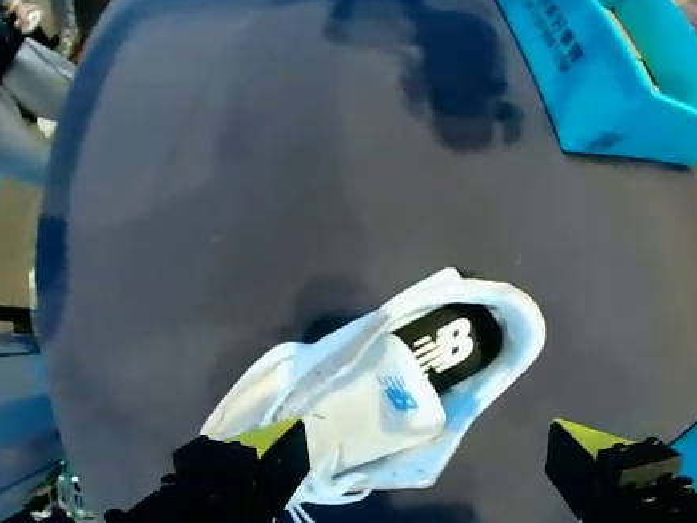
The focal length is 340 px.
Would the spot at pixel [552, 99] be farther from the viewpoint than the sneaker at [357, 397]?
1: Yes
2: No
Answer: 1
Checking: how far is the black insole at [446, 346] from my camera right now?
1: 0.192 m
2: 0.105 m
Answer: 1
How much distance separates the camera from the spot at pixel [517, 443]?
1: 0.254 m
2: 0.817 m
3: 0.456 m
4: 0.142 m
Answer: 1
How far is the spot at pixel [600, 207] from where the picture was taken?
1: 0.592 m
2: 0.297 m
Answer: 2
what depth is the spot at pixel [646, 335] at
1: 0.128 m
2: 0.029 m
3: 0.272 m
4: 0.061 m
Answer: 3
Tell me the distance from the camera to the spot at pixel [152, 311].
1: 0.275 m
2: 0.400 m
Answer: 1
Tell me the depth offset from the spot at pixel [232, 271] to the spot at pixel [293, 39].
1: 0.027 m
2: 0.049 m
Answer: 2
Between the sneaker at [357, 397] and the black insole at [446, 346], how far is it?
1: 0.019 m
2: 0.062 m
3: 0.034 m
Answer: 2
